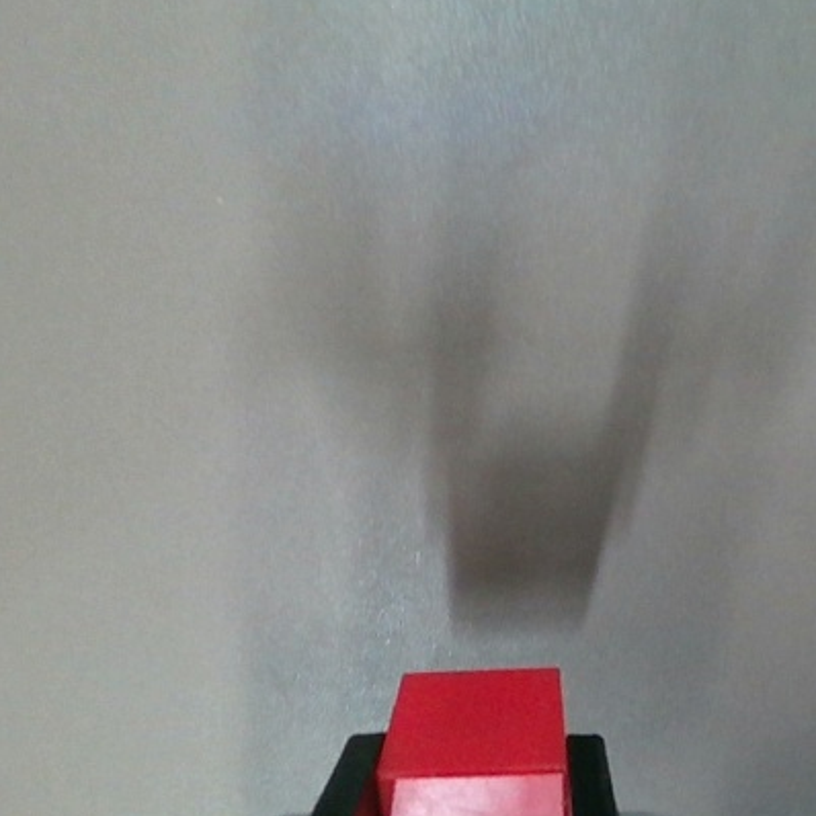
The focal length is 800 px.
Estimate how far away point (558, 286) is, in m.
0.184
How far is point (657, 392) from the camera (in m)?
0.193
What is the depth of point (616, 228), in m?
0.180
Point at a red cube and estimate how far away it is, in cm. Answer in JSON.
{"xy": [476, 810], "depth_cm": 14.1}
